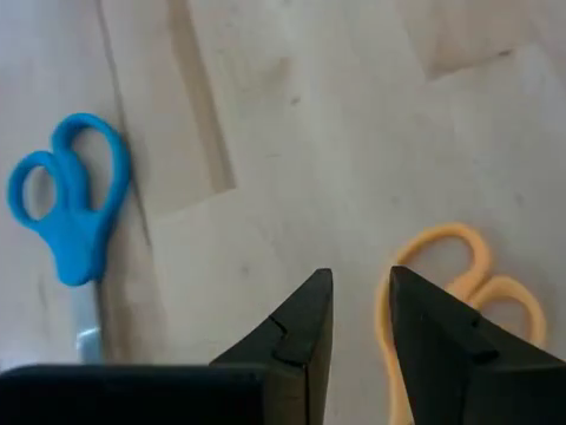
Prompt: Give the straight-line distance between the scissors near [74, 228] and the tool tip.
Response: The gap from the gripper tips to the scissors near [74, 228] is around 13 cm.

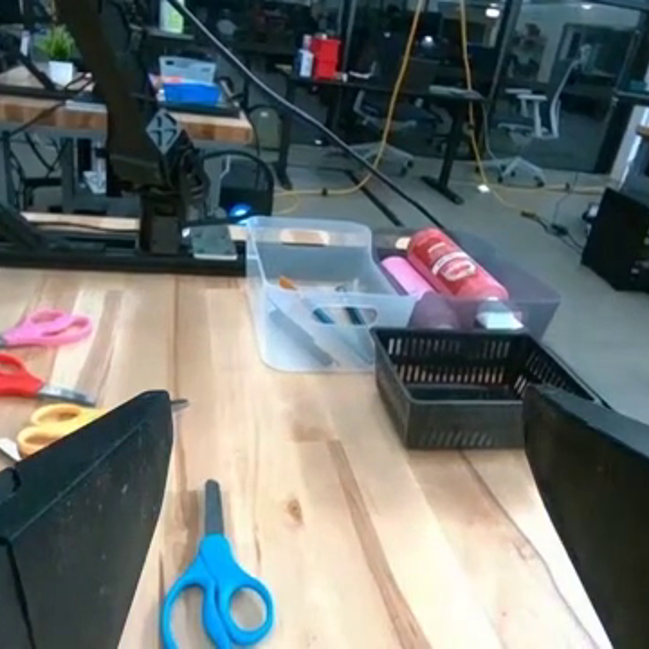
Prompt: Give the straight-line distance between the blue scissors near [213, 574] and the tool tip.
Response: The gap from the gripper tips to the blue scissors near [213, 574] is around 24 cm.

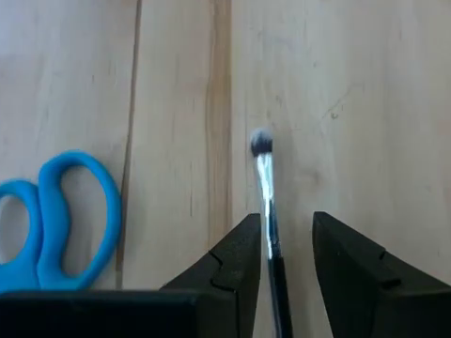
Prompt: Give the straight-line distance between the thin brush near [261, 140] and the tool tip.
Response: The gap from the gripper tips to the thin brush near [261, 140] is around 4 cm.

